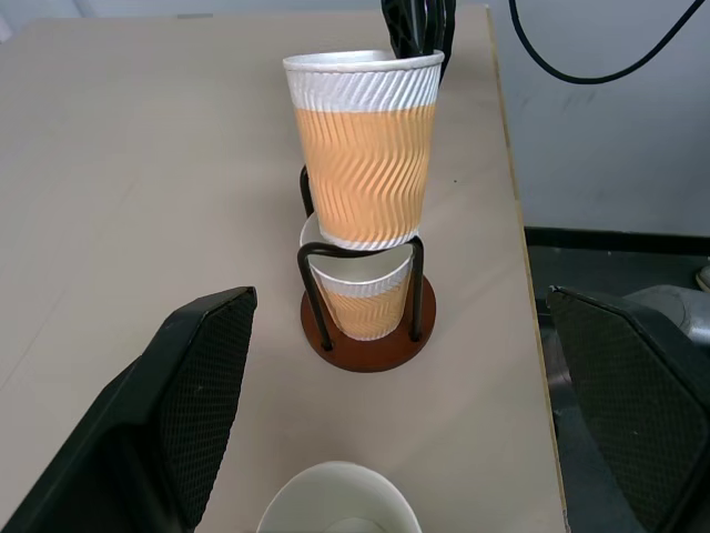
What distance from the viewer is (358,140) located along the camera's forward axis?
0.610 feet

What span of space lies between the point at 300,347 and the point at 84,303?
7.82 inches

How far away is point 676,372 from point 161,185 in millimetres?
474

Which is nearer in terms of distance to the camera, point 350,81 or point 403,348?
point 350,81

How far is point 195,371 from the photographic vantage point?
0.069 m

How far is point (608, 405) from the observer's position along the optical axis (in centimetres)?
7.9

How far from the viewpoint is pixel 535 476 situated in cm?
26.8

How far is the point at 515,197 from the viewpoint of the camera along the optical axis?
40.4 cm

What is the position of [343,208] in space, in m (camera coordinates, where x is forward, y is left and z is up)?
(0.210, 0.006, 0.029)

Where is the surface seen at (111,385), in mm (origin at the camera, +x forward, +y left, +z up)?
(63, 36, -17)

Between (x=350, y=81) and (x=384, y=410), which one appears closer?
(x=350, y=81)

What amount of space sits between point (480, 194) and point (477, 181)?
0.018 metres

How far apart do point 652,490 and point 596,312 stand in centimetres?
3.0

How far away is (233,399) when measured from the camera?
85mm

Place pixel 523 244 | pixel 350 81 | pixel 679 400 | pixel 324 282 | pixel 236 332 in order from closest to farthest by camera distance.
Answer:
pixel 679 400 < pixel 236 332 < pixel 350 81 < pixel 324 282 < pixel 523 244

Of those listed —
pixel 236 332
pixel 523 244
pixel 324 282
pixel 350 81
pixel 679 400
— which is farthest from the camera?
pixel 523 244

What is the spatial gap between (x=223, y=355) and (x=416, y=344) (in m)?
0.243

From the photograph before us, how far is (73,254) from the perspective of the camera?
1.338ft

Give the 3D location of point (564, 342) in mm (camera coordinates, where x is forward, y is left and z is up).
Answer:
(96, -46, -16)

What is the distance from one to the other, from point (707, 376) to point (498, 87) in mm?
511

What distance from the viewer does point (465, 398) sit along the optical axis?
0.300 meters

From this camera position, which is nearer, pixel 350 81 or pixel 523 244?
pixel 350 81

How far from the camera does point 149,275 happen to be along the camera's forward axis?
1.263ft
